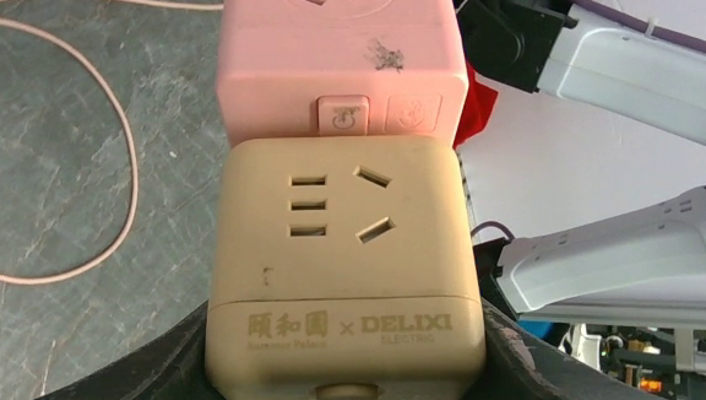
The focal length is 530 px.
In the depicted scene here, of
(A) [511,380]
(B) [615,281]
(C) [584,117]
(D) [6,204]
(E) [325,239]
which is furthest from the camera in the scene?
(C) [584,117]

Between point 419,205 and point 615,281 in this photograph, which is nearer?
point 419,205

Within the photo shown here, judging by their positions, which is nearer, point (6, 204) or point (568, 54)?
point (6, 204)

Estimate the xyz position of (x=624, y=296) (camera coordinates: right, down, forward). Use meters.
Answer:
(0.398, 0.141, 0.764)

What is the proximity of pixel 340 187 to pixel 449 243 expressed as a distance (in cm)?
2.7

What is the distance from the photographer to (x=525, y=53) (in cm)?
38.8

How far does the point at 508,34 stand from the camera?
37.9 centimetres

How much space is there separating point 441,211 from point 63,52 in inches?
11.02

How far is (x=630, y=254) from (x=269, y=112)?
1.338 ft

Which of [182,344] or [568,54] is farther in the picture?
[568,54]

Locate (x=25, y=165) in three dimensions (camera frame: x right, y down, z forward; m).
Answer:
(-0.175, -0.018, 0.282)

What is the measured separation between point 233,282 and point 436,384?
0.045 m

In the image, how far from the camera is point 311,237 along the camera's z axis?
11.0 cm

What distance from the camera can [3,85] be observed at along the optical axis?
0.277 metres

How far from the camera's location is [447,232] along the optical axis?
11.1cm

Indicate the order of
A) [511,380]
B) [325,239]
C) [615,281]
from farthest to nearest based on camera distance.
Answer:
[615,281]
[325,239]
[511,380]

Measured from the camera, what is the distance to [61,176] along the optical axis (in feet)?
0.982

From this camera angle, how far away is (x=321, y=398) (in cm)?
10.5

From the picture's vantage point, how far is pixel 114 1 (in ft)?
1.104

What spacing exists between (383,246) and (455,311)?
0.065 ft

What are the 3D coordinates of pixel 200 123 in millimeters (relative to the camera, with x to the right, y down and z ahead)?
(-111, -55, 389)

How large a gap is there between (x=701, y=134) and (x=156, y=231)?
38.4cm

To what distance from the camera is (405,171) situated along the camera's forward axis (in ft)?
0.391
